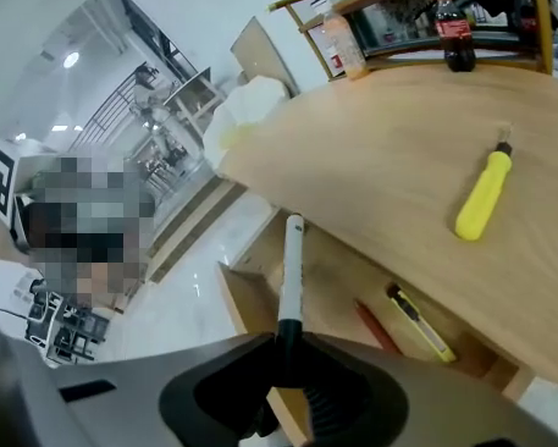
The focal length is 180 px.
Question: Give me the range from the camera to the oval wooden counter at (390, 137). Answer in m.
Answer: 0.196

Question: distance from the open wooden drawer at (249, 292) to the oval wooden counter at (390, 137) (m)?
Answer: 0.291

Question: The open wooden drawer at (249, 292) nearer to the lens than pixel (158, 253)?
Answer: yep

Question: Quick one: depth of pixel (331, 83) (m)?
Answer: 0.556

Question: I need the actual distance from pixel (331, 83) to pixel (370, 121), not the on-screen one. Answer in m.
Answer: 0.456

